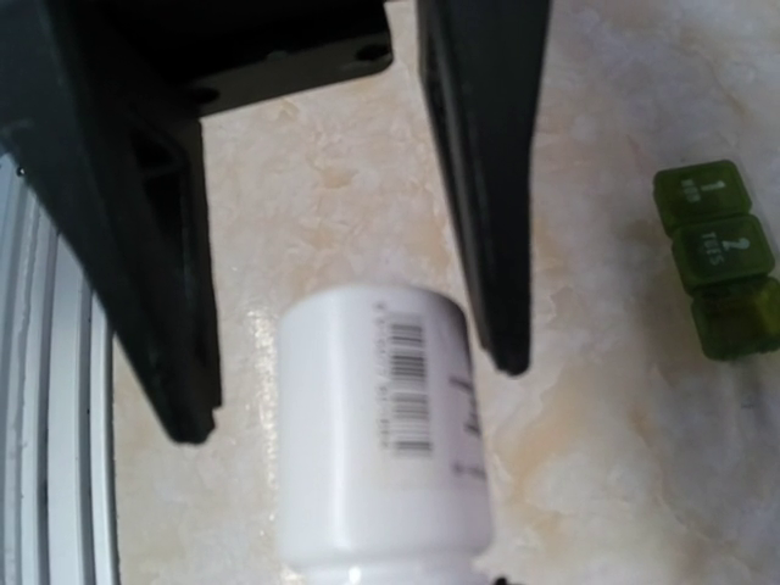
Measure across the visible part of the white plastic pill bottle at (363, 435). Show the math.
Physical size ≈ 3.0 cm
Endpoints: (279, 435), (479, 435)
Size in the image = 479 - 279 = 200 px
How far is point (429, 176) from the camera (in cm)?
32.2
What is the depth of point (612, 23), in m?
0.336
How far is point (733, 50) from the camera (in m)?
0.310
